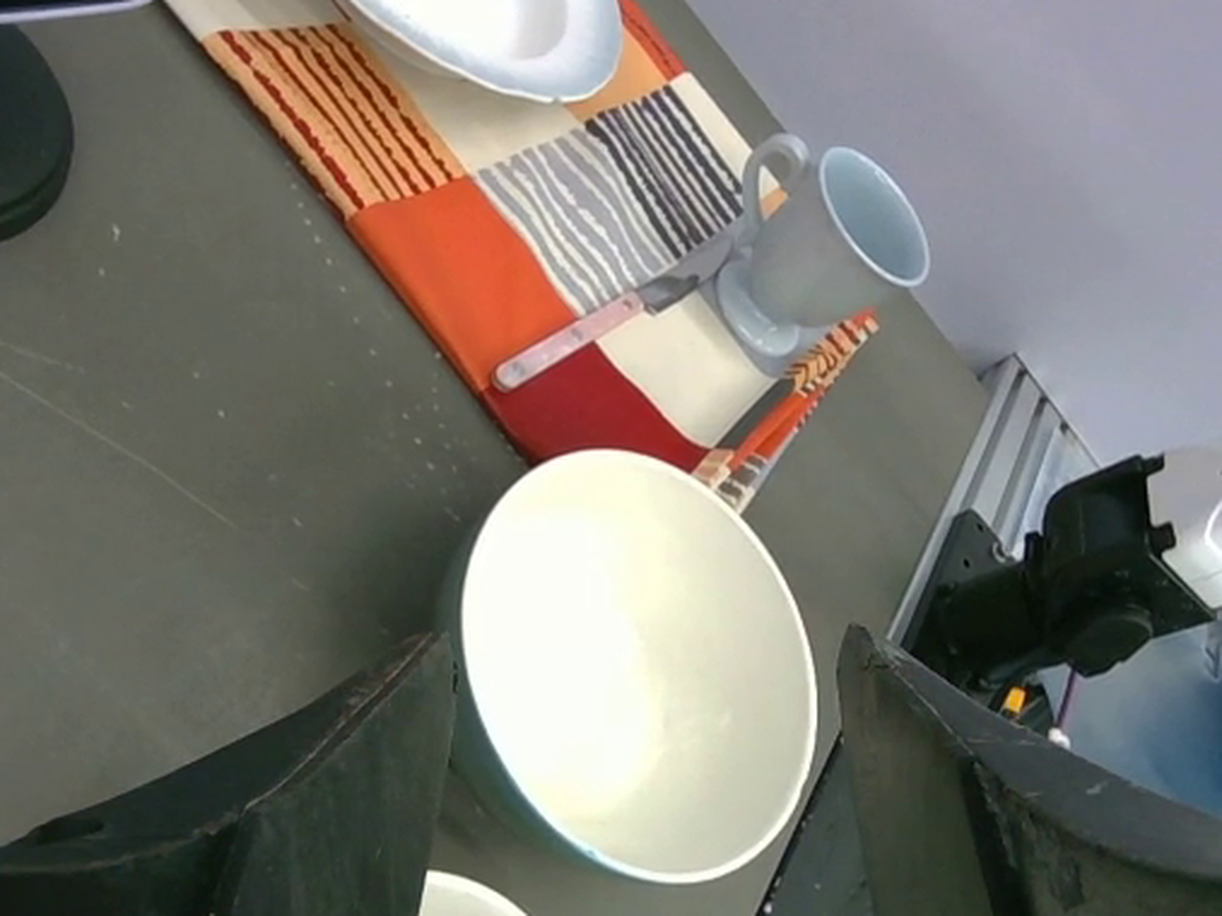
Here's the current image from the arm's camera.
Tell me if the mug would slide into a 10 inches opening without touching the sides.
Answer:
Yes.
Distance of the mug from the lens?
Answer:
19.0 inches.
Compute the depth of the plate @ (519, 25) in camera coordinates.
Answer:
19.9 inches.
